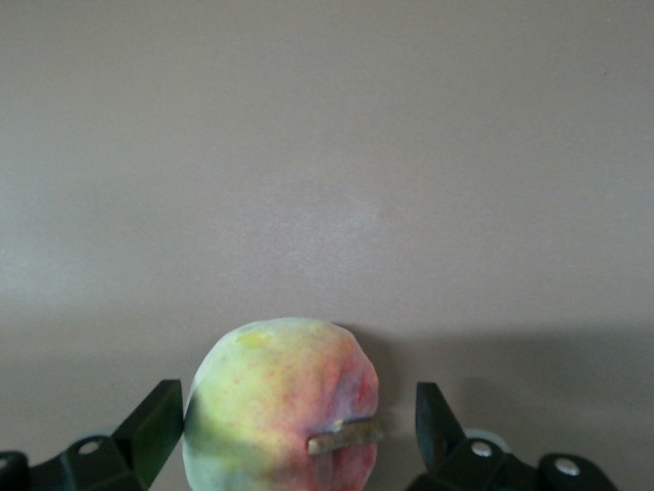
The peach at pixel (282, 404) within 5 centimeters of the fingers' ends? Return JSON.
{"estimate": true}

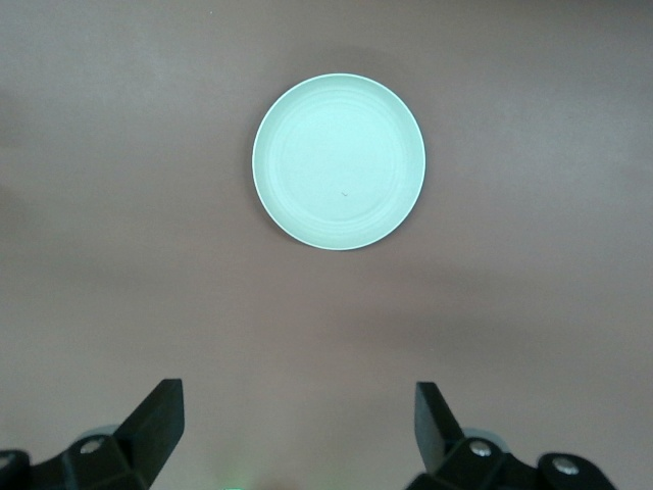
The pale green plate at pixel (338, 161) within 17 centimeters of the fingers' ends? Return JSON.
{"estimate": false}

